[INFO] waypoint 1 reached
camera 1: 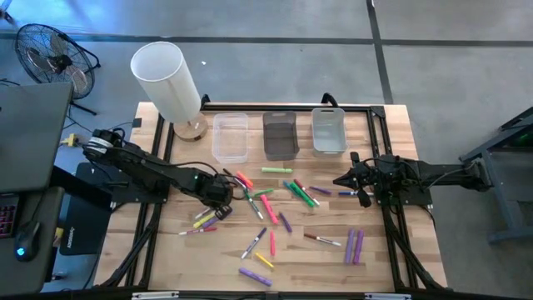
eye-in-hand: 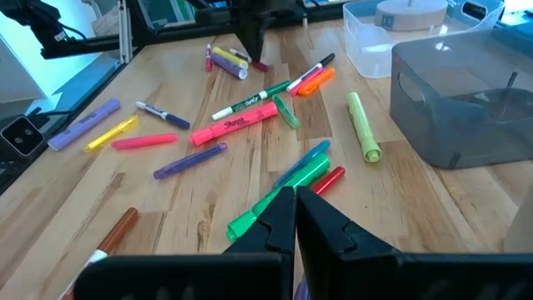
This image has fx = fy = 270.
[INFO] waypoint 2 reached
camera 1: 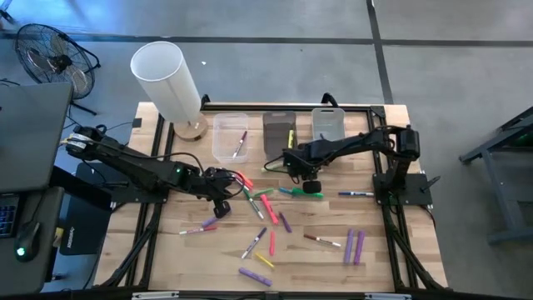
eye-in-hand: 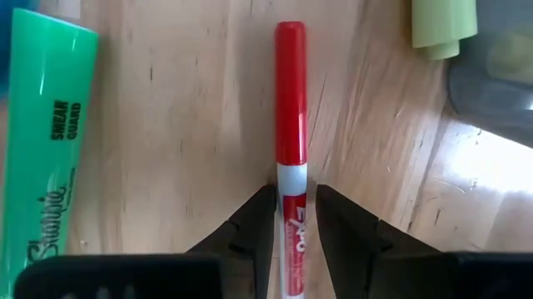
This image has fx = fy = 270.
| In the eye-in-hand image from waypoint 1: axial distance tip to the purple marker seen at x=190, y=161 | 195 mm |
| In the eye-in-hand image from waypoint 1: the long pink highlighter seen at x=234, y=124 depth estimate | 350 mm |
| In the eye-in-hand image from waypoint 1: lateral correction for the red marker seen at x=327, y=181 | right 43 mm |
